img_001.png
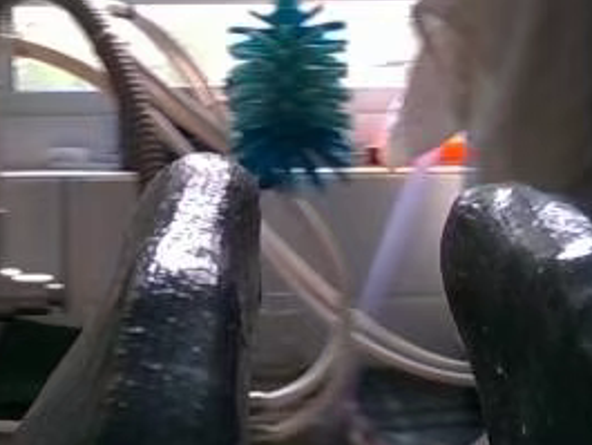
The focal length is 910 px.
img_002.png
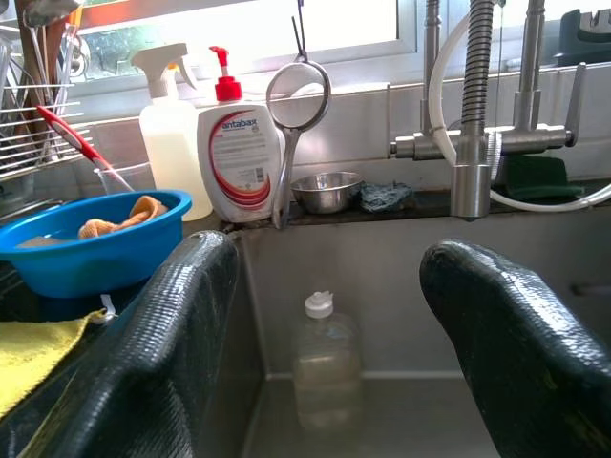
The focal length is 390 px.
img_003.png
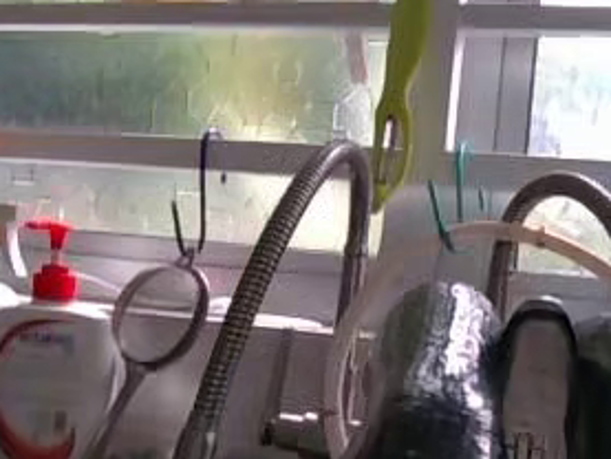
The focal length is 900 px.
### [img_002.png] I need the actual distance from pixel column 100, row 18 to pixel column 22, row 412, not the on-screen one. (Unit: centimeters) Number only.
45.1

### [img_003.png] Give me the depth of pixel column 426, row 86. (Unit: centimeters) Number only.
60.2

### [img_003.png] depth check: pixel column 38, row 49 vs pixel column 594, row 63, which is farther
pixel column 38, row 49

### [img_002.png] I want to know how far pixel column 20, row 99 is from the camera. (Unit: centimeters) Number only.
38.6

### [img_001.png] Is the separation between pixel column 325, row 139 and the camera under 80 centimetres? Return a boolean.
true

